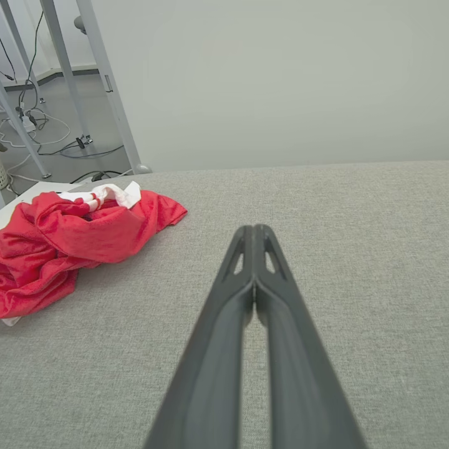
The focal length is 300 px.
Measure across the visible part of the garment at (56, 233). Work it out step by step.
Actual span ≈ 7.4 cm
Endpoints: (35, 198), (77, 268)
Span in the image = sqrt((77 - 35)^2 + (268 - 198)^2) = 82 px
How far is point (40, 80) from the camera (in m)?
2.607
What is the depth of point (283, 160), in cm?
70.4
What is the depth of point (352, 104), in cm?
60.9
